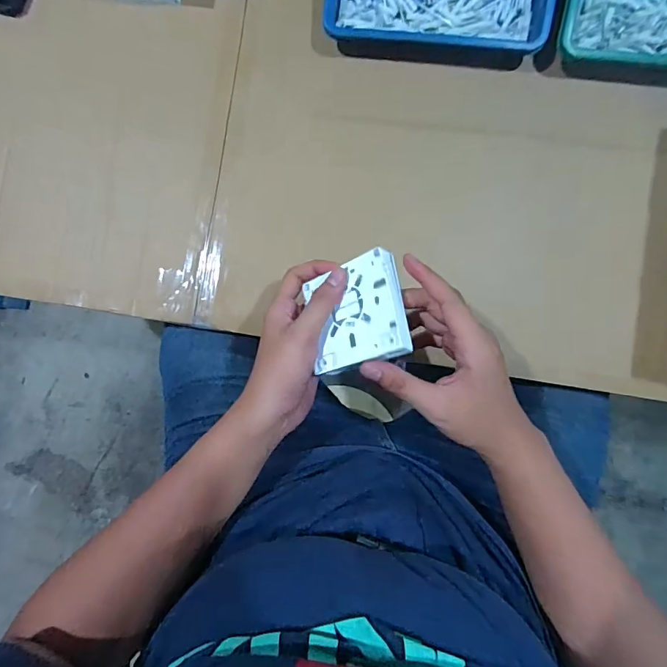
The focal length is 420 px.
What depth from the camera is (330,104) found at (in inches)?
19.52

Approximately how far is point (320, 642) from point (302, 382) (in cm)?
16.8

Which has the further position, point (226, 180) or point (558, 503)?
point (226, 180)

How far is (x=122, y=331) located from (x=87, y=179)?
794 mm

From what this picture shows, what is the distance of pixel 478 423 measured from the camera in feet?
1.118

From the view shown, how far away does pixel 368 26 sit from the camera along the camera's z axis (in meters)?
0.454

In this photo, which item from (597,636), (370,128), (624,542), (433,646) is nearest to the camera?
(433,646)

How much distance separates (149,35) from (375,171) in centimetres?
32.8

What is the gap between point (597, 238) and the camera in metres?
0.468

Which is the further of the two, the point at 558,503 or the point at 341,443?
the point at 341,443

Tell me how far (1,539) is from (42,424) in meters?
0.361

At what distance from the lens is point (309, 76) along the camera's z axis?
47.9cm

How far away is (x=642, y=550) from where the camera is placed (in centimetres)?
125.3

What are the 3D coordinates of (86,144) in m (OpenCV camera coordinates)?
(-0.307, -0.235, 0.481)

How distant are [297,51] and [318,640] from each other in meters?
0.561

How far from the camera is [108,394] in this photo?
3.965 feet

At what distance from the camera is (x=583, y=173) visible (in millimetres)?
472

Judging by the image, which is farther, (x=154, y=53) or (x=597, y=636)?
(x=154, y=53)

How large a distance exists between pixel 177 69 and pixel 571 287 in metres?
0.532

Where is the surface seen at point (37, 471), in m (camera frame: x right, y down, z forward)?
(-0.876, 0.403, 1.207)

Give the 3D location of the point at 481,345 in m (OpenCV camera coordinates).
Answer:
(0.108, 0.007, 0.324)

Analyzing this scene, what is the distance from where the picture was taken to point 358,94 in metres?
0.496

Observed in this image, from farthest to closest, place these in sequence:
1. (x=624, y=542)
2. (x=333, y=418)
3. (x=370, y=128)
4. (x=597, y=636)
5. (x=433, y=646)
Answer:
(x=624, y=542) → (x=370, y=128) → (x=333, y=418) → (x=597, y=636) → (x=433, y=646)
